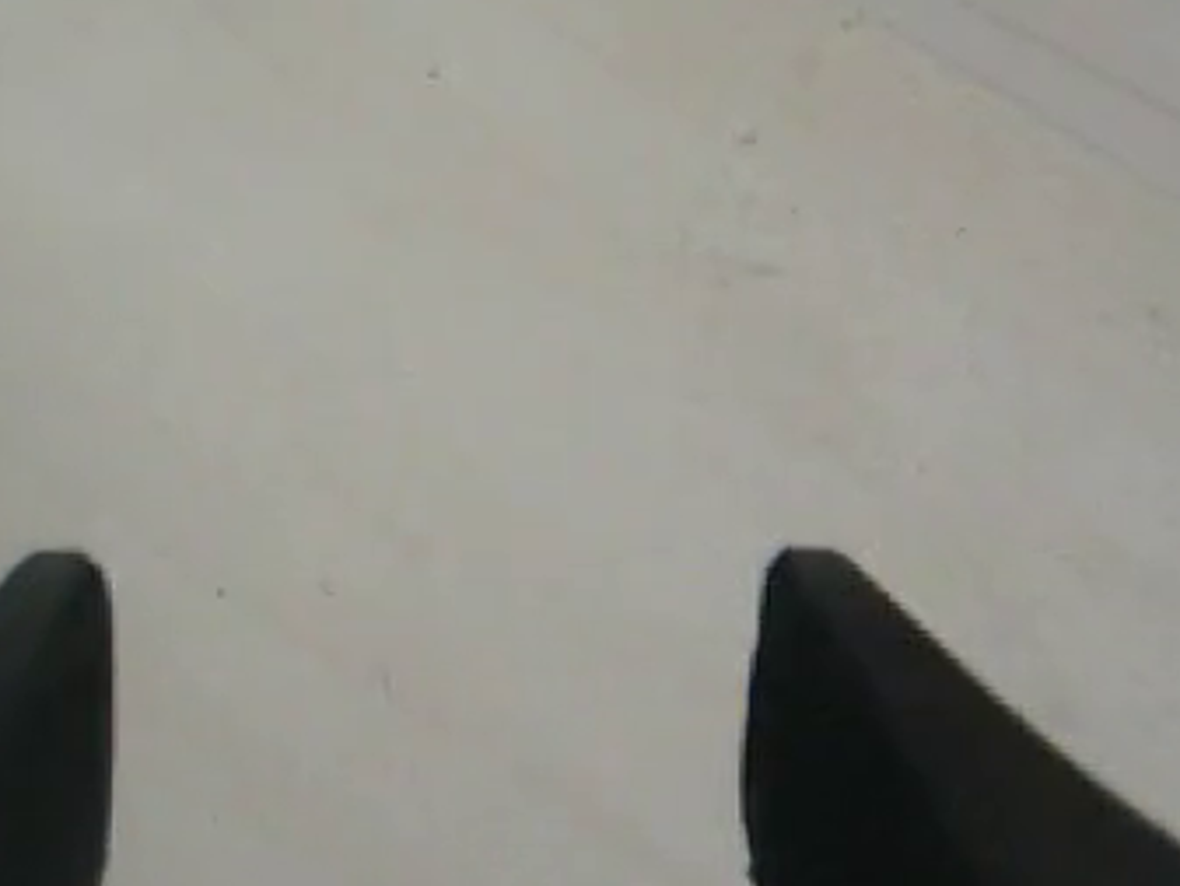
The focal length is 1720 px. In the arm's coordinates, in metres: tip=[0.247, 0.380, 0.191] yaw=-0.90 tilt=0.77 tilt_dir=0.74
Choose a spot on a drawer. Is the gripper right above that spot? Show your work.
Drawer: pixel (1157, 40)
Going straight down, the gripper lands at: (489, 853)
Error right in the image ≈ 0.142 m
Error up in the image ≈ 0.167 m
Image right, in the arm's axes = (cos(yaw), sin(yaw)) = (cos(-0.90), sin(-0.90)) = (0.622, -0.783)
Image up, in the arm's axes = (-sin(yaw), cos(yaw)) = (0.783, 0.622)
Move = error right × image right + error up × image up = 0.142 × (0.622, -0.783) + 0.167 × (0.783, 0.622) = (0.219, -0.007) m
New position = tip + move = (0.247, 0.380) + (0.219, -0.007) = (0.466, 0.373) m
Length of the move = √(0.219² + (-0.007)²) = 0.219 m
Lined up (within 0.02 m)? 0.219 ≥ 0.02, so no
